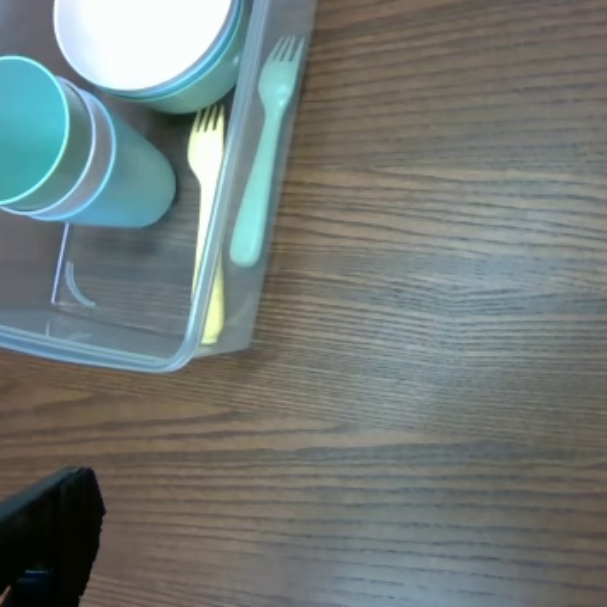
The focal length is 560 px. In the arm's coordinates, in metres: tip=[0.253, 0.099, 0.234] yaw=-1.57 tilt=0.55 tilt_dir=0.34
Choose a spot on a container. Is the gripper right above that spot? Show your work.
Container: at (65, 292)
Going straight down, the gripper lands at: (436, 392)
Error right in the picture ≈ -0.264 m
Error up in the picture ≈ 0.064 m
Picture right, in the arm's axes = (cos(yaw), sin(yaw)) = (cos(-1.57), sin(-1.57)) = (0.001, -1.000)
Picture up, in the arm's axes = (-sin(yaw), cos(yaw)) = (1.000, 0.001)
Move = error right × picture right + error up × picture up = -0.264 × (0.001, -1.000) + 0.064 × (1.000, 0.001) = (0.064, 0.264) m
New position = tip + move = (0.253, 0.099) + (0.064, 0.264) = (0.317, 0.363) m
Distance to move = √(0.064² + 0.264²) = 0.272 m
Lined up (within 0.02 m)? 0.272 ≥ 0.02, so no
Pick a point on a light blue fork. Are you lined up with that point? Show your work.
Light blue fork: at (278, 80)
Going straight down, the gripper lands at: (436, 392)
Error right in the picture ≈ -0.085 m
Error up in the picture ≈ 0.177 m
Picture right, in the arm's axes = (cos(yaw), sin(yaw)) = (cos(-1.57), sin(-1.57)) = (0.001, -1.000)
Picture up, in the arm's axes = (-sin(yaw), cos(yaw)) = (1.000, 0.001)
Move = error right × picture right + error up × picture up = -0.085 × (0.001, -1.000) + 0.177 × (1.000, 0.001) = (0.177, 0.085) m
New position = tip + move = (0.253, 0.099) + (0.177, 0.085) = (0.430, 0.184) m
Distance to move = √(0.177² + 0.085²) = 0.196 m
Lined up (within 0.02 m)? 0.196 ≥ 0.02, so no
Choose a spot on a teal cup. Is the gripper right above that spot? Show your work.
Teal cup: at (12, 130)
Going straight down, the gripper lands at: (436, 392)
Error right in the picture ≈ -0.229 m
Error up in the picture ≈ 0.145 m
Picture right, in the arm's axes = (cos(yaw), sin(yaw)) = (cos(-1.57), sin(-1.57)) = (0.001, -1.000)
Picture up, in the arm's axes = (-sin(yaw), cos(yaw)) = (1.000, 0.001)
Move = error right × picture right + error up × picture up = -0.229 × (0.001, -1.000) + 0.145 × (1.000, 0.001) = (0.145, 0.229) m
New position = tip + move = (0.253, 0.099) + (0.145, 0.229) = (0.398, 0.328) m
Distance to move = √(0.145² + 0.229²) = 0.271 m
Lined up (within 0.02 m)? 0.271 ≥ 0.02, so no
